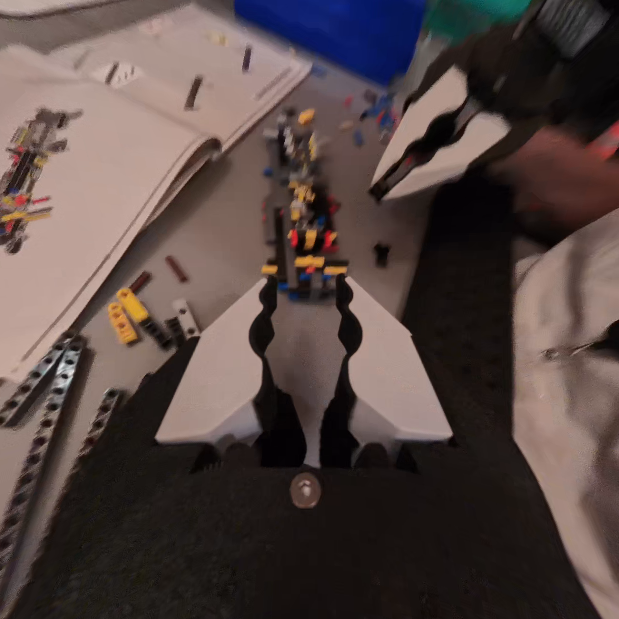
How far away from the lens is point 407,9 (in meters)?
0.349

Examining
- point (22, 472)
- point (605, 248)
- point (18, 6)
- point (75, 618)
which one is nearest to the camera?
point (75, 618)

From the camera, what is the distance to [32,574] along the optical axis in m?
0.112

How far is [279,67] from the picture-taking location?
0.366 metres

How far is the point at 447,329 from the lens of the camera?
8.35 inches

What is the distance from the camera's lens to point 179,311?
0.580 ft

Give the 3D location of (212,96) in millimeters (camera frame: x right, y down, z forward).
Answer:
(-110, -242, 295)

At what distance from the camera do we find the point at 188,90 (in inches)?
11.35

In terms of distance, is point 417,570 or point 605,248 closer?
point 417,570

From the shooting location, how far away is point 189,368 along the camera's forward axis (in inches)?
3.20

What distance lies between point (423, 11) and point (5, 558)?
0.623 m

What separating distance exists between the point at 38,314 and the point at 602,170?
54.3 centimetres

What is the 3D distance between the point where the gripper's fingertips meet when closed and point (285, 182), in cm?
15.7

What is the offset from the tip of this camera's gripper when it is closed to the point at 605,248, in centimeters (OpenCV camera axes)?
(28.1, -4.3, 9.4)

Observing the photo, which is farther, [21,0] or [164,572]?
[21,0]

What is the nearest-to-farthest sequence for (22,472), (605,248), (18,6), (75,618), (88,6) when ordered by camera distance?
(75,618) < (22,472) < (605,248) < (18,6) < (88,6)

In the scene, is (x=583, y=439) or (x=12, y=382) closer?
(x=12, y=382)

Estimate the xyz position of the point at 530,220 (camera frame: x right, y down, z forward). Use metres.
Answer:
(0.339, -0.137, 0.398)

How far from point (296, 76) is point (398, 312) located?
37.2 centimetres

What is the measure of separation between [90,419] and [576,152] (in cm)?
50.9

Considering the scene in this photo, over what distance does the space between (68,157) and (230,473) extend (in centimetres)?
27.4

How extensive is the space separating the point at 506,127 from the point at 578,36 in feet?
0.201

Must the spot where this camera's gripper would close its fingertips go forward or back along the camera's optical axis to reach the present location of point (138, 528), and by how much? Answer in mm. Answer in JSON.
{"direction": "back", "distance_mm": 108}

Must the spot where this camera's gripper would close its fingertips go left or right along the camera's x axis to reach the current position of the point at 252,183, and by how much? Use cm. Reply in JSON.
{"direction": "left", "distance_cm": 5.6}

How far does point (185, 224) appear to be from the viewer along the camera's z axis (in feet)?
0.708

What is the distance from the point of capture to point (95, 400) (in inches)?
5.85

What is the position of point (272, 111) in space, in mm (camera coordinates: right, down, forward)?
(-45, -244, 320)
